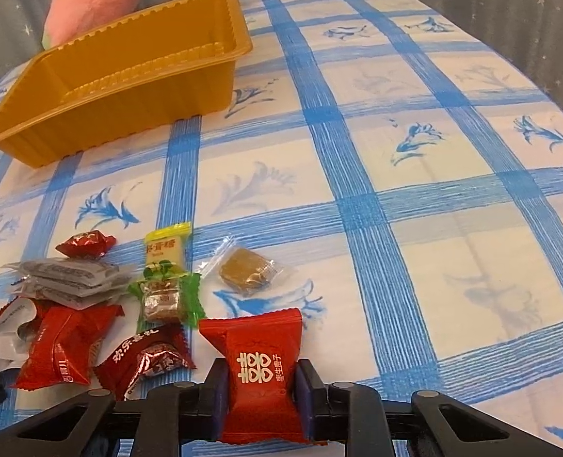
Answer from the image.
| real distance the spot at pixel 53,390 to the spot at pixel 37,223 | 15.6 centimeters. |
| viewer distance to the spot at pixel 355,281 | 19.6 centimeters. |
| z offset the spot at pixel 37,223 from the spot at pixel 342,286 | 7.8 centimeters. |
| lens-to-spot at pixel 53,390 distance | 17.5 centimeters. |
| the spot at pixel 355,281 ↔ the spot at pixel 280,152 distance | 11.9 centimeters. |
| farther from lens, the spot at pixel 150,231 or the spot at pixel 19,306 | The spot at pixel 150,231. |
